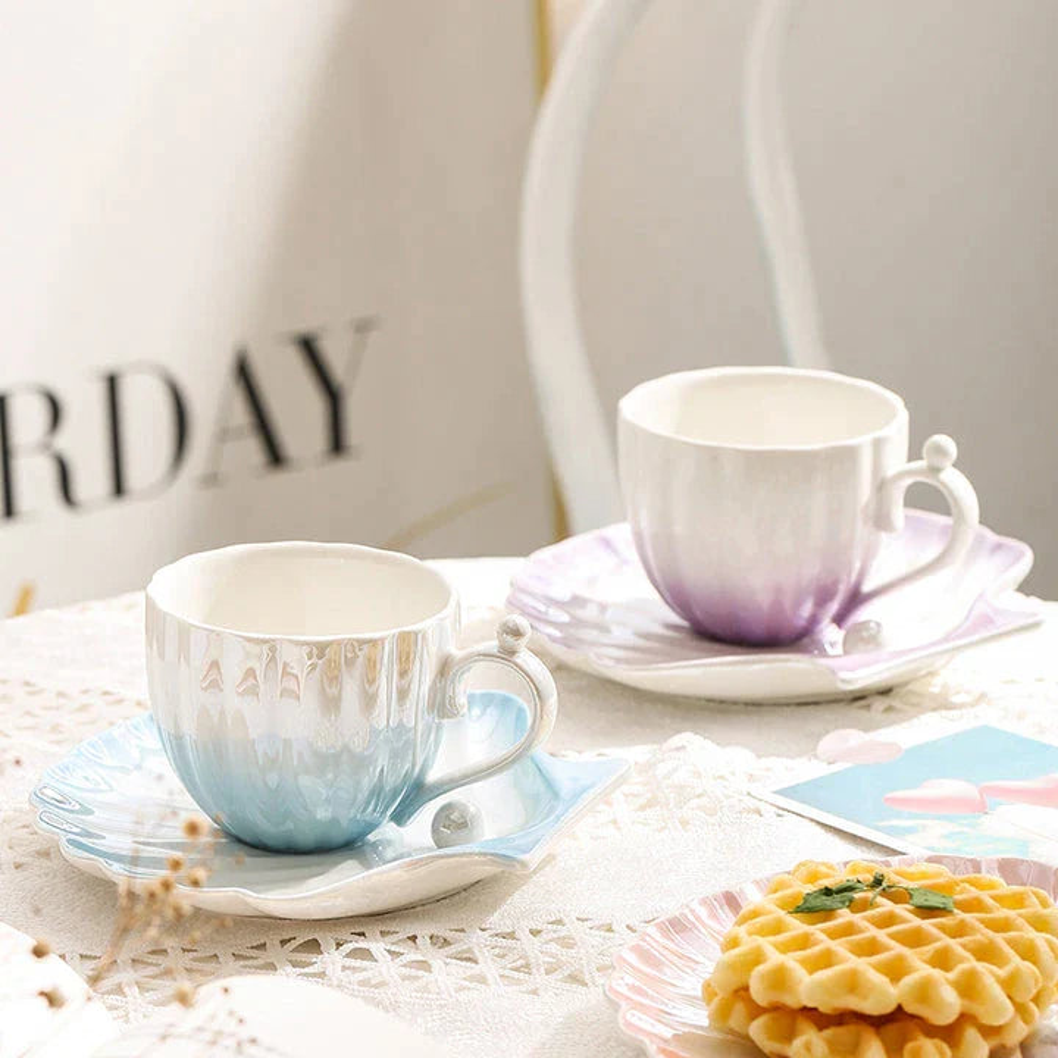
Input: For a 20 cm opening, is the blue gradient teacup at (x=318, y=686) narrow enough?
[A] No
[B] Yes
Output: B
Input: I'm curious how wide the purple gradient teacup at (x=775, y=494) is.
[A] 6.2 cm
[B] 10.8 cm
Output: B
Input: Roughly how long would you say the purple shell-shaped saucer at (x=820, y=664) is?
[A] 16.6 cm
[B] 9.2 cm
Output: A
Input: Which sits closer to the camera, the purple gradient teacup at (x=775, y=494) or the blue shell-shaped saucer at (x=366, y=876), in this frame?
[A] the blue shell-shaped saucer
[B] the purple gradient teacup
Output: A
Input: Tell which of the green herb garnish at (x=873, y=886) and the blue shell-shaped saucer at (x=366, y=876) is physically bigger.
[A] the blue shell-shaped saucer
[B] the green herb garnish
Output: A
Input: What is the Euclidean distance between the purple shell-shaped saucer at (x=820, y=664) and the blue gradient teacup at (x=318, y=686)?
[A] 18.9 cm
[B] 11.7 cm
Output: A
